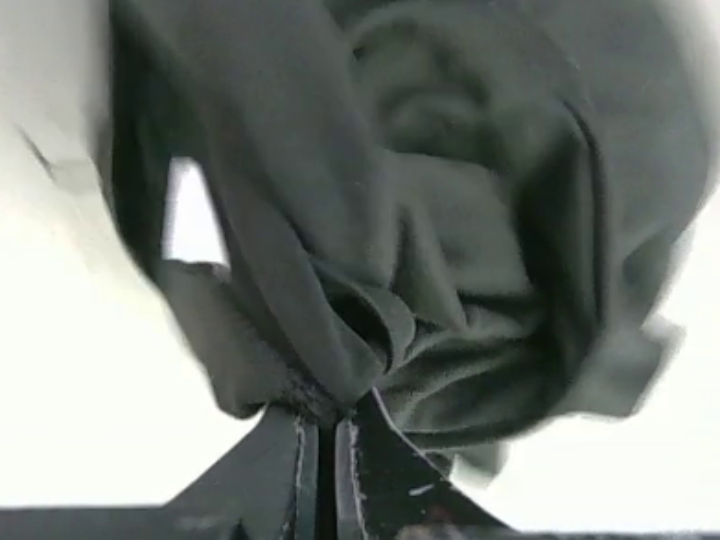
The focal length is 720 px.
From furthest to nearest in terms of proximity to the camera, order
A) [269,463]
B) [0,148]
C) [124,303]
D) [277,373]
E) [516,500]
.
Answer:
[516,500], [124,303], [0,148], [277,373], [269,463]

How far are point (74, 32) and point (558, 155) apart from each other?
159 millimetres

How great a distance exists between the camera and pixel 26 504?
268mm

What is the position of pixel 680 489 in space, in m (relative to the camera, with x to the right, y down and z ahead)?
(0.192, 0.132, 0.435)

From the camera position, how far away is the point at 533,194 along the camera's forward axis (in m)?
0.251

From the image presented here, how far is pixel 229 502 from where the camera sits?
0.259ft

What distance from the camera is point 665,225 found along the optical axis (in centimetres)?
29.9

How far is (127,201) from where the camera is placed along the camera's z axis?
23.4 centimetres

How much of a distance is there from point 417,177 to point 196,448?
14.5cm

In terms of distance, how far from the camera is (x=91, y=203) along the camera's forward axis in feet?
0.762

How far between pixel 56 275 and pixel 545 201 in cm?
16.8

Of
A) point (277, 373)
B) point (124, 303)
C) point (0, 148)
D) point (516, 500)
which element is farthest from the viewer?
point (516, 500)

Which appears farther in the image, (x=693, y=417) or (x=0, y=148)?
(x=693, y=417)

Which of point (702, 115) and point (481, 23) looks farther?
point (702, 115)

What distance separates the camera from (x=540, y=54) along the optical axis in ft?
0.792

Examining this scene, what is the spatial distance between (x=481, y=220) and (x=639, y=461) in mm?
238

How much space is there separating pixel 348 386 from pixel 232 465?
4.0cm

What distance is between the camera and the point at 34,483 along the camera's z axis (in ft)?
0.871

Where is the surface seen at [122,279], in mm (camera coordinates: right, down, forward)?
(-83, 3, 247)

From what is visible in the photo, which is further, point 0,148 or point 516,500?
point 516,500

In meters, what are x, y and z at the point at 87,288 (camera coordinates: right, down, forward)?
(-0.094, 0.006, 0.243)

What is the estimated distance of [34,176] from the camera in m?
0.222
